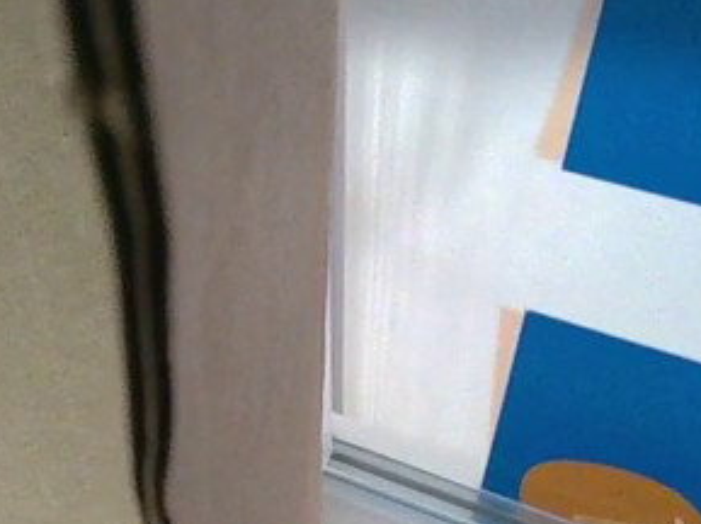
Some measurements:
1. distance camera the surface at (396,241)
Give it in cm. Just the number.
65.9
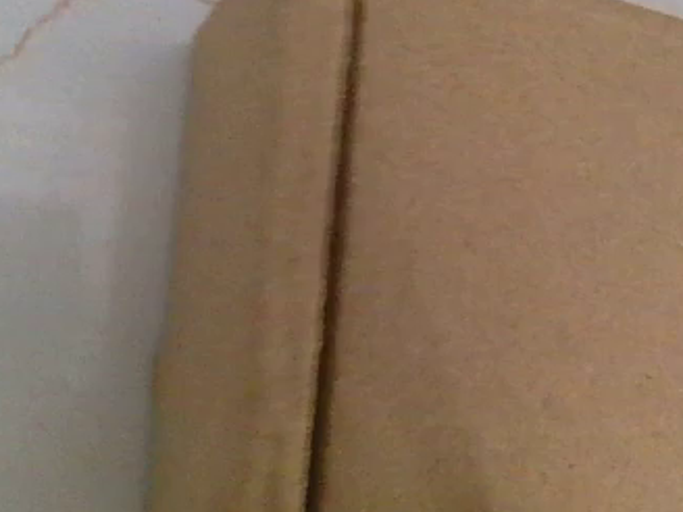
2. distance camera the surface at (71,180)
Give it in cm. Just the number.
12.4
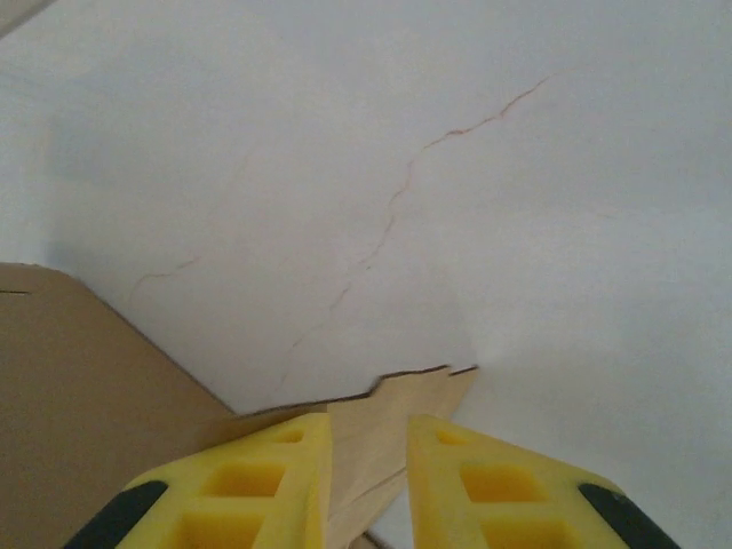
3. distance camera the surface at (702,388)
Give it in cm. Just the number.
15.8
